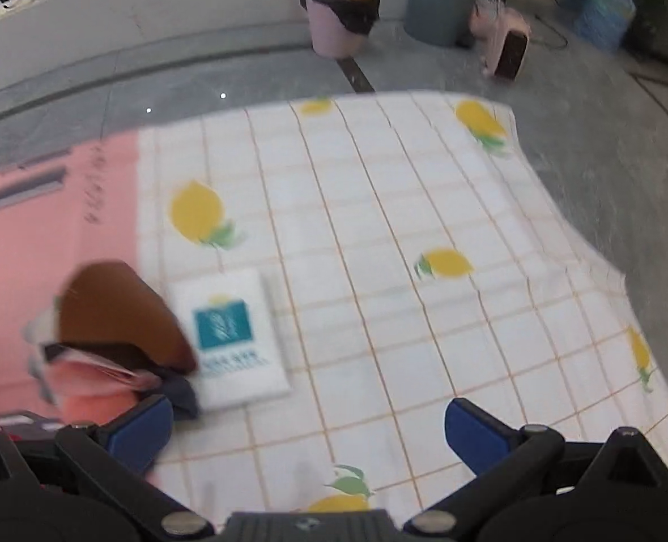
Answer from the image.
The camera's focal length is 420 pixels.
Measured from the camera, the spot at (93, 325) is 21.5 centimetres away.
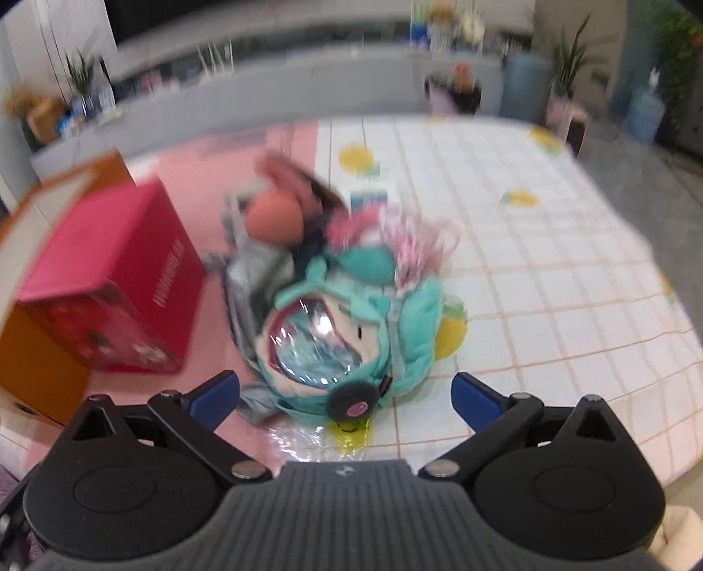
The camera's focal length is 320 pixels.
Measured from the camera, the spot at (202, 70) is 139.6 centimetres away.
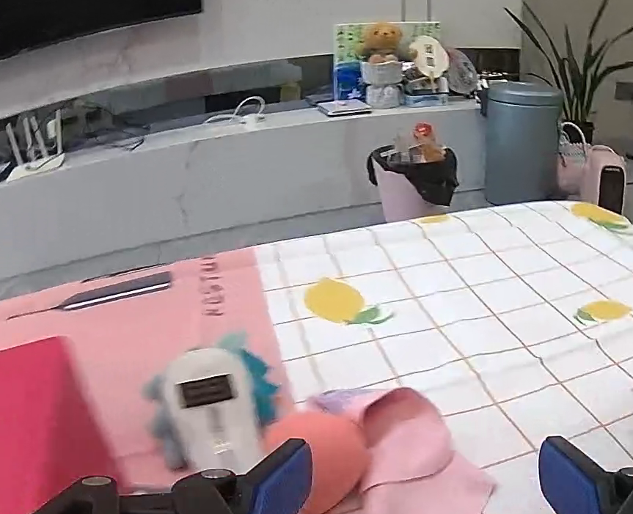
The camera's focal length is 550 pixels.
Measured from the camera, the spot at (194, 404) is 29.9 centimetres away.
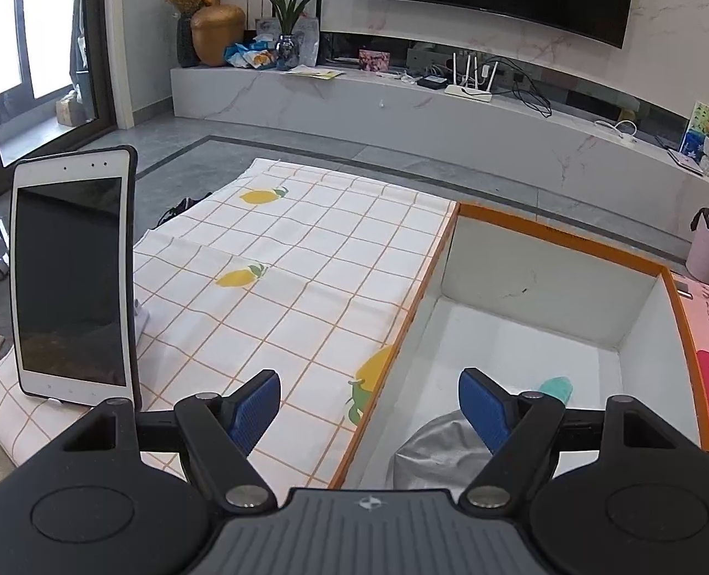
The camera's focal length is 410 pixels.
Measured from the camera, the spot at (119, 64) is 171.8 centimetres away.
